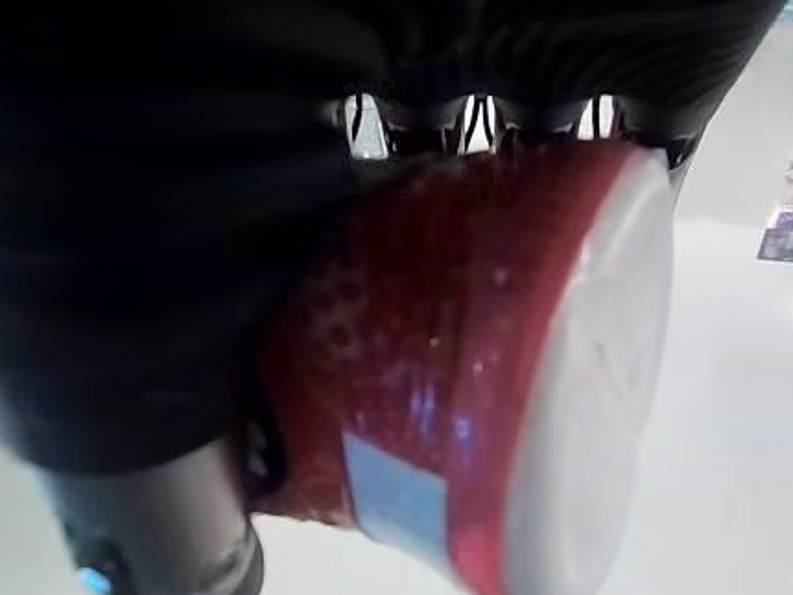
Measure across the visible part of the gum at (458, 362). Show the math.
Physical span ≈ 5.4 cm
Opposite edges: (418, 557), (502, 155)
Span in pixels = √((502 − 418)² + (557 − 155)²) = 411 px
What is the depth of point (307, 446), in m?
0.07
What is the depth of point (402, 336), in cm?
6.8
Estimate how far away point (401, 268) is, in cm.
6.9
